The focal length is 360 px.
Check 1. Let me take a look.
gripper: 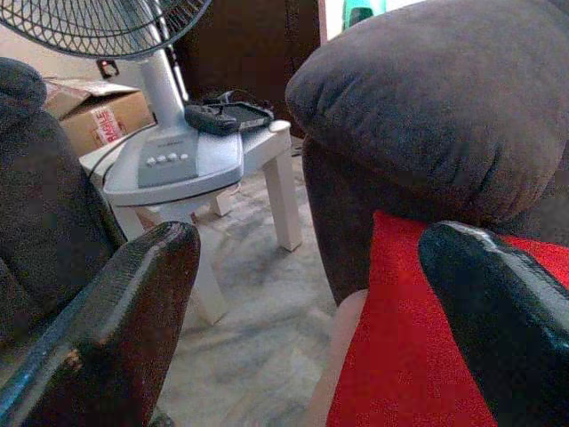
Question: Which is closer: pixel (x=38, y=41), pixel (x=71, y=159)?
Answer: Pixel (x=38, y=41).

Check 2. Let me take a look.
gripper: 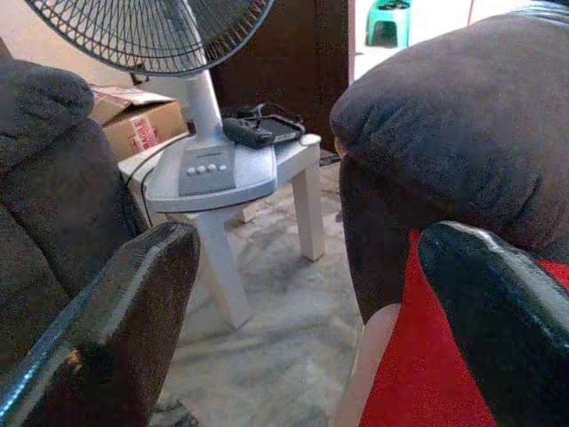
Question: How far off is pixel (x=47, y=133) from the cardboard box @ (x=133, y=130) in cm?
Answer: 24 centimeters.

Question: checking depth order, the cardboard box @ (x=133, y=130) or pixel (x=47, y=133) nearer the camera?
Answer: Pixel (x=47, y=133).

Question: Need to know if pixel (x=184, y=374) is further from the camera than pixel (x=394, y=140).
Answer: Yes.

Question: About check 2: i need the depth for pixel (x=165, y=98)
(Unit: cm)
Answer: 95 centimeters.

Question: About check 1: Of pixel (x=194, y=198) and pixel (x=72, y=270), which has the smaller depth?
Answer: Pixel (x=194, y=198).

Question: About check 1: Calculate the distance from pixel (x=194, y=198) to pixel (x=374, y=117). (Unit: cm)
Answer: 38 centimeters.

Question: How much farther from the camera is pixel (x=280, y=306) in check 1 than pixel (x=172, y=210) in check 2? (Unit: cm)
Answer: 21 centimeters.

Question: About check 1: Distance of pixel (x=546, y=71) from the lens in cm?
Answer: 40 centimeters.

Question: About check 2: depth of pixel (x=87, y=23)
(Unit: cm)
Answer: 47 centimeters.

